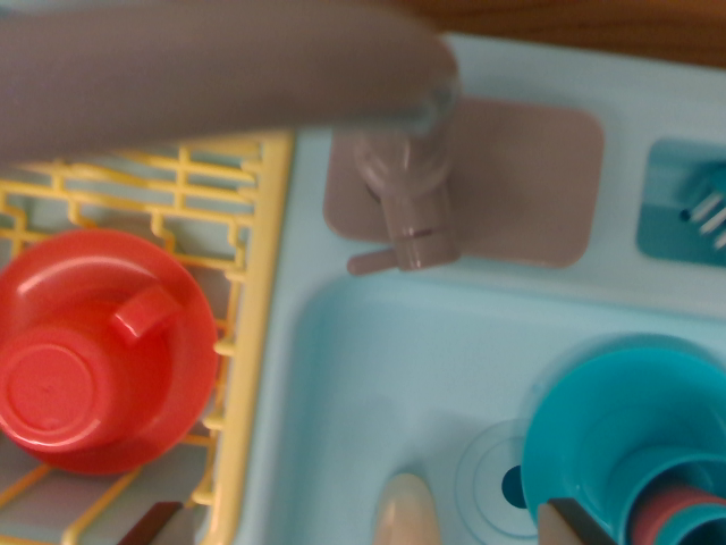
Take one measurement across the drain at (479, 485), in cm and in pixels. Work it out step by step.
Real size ~ 2.8 cm
Endpoints: (455, 487), (519, 482)
Apparent size = sqrt((519 - 455)**2 + (487 - 482)**2) = 64 px
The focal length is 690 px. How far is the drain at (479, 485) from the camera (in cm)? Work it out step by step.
Depth = focal length * real size / apparent size = 690 * 2.8 / 64 = 30.2 cm
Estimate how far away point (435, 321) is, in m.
0.29
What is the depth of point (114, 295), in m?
0.28
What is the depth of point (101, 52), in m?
0.07
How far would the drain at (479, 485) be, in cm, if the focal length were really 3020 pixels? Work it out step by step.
Depth = focal length * real size / apparent size = 3020 * 2.8 / 64 = 132.1 cm
